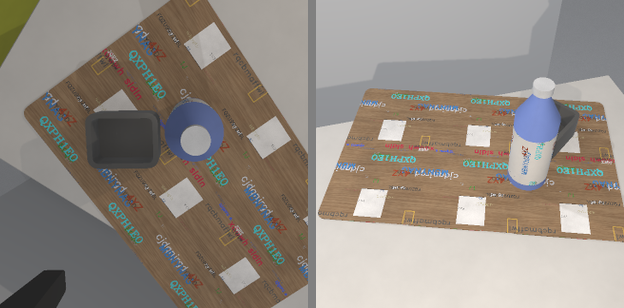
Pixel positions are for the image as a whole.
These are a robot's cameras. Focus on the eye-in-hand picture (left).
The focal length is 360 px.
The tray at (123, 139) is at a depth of 56.9 centimetres.
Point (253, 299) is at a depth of 60.5 centimetres.
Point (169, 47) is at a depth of 53.9 centimetres.
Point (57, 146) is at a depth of 58.3 centimetres.
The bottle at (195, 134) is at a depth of 35.5 centimetres.
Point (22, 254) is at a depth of 90.4 centimetres.
